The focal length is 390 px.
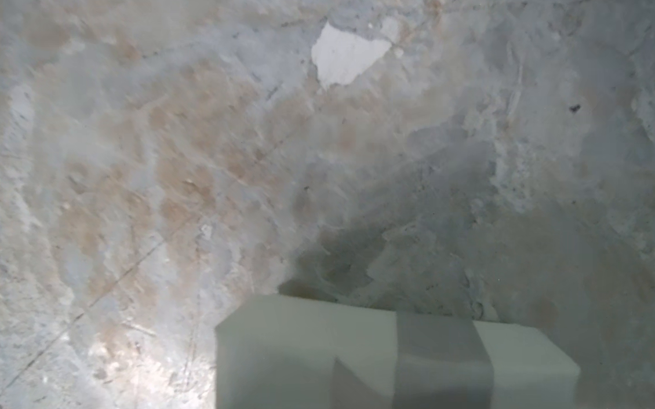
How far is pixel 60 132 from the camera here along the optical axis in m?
0.120

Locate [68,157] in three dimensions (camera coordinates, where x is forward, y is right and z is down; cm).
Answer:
(12.0, -6.9, -1.1)

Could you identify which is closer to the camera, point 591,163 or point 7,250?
point 591,163

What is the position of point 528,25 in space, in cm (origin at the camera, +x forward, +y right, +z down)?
(10.2, 5.4, -4.4)

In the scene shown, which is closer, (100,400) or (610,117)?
(610,117)

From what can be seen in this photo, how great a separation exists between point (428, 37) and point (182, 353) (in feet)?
0.353

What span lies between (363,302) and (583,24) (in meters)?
0.092

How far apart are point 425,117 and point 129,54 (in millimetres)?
81

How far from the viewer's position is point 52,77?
120 mm

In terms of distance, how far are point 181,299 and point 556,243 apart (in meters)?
0.108

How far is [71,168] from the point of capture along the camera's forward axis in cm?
12.0

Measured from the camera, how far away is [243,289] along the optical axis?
114 millimetres

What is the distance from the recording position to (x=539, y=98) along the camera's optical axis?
102 mm

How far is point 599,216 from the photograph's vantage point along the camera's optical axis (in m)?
0.100

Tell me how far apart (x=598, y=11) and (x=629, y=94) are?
0.87 inches

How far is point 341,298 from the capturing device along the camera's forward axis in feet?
0.363

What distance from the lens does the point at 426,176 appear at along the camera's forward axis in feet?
0.350

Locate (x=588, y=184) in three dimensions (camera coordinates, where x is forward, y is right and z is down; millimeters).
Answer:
(101, 73, -5)

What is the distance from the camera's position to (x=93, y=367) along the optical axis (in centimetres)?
12.1

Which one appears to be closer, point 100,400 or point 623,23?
point 623,23
